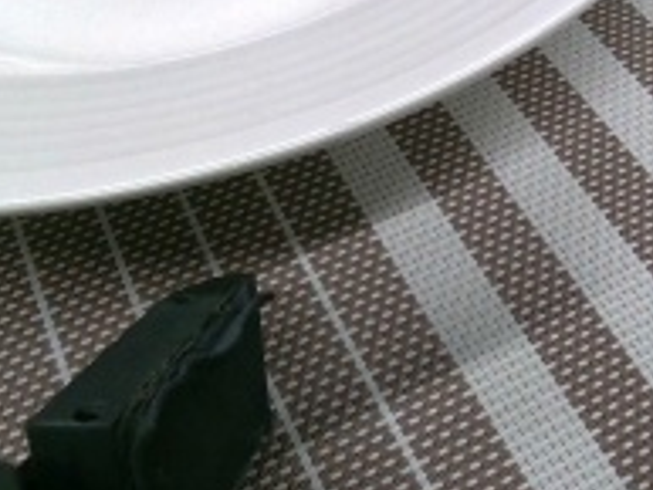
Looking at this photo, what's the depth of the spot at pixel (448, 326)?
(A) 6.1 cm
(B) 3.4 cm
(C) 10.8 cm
C
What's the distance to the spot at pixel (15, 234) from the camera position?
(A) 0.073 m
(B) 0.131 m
B
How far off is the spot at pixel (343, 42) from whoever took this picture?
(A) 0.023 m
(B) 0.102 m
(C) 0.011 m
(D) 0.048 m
B
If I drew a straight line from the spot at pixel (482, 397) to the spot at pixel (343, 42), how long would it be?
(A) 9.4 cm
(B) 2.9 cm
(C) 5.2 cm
C
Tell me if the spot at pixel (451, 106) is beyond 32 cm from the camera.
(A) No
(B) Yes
A
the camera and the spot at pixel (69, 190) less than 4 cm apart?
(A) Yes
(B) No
B
